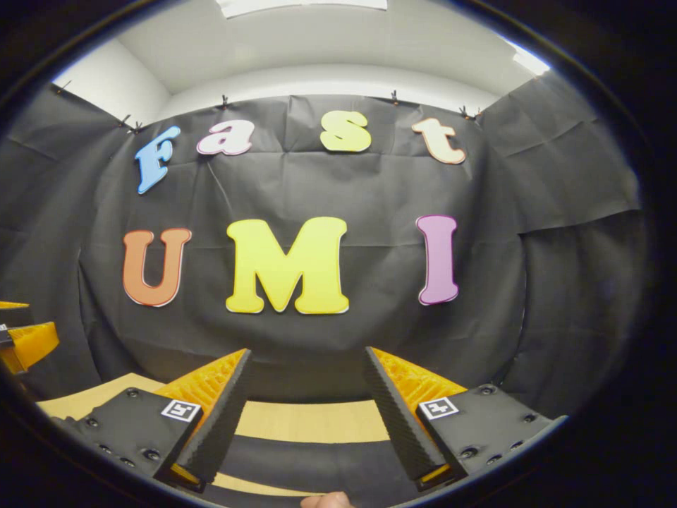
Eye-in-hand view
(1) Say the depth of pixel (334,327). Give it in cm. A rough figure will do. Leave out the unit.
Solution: 64
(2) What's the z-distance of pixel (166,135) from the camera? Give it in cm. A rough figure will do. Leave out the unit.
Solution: 68
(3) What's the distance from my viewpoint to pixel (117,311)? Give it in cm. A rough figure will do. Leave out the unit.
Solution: 53
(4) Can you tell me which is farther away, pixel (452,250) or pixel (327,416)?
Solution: pixel (452,250)
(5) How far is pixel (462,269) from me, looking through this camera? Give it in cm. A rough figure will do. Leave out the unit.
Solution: 74
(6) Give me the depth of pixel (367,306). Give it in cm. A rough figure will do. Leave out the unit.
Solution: 67
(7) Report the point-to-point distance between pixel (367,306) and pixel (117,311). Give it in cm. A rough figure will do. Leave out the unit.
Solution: 94
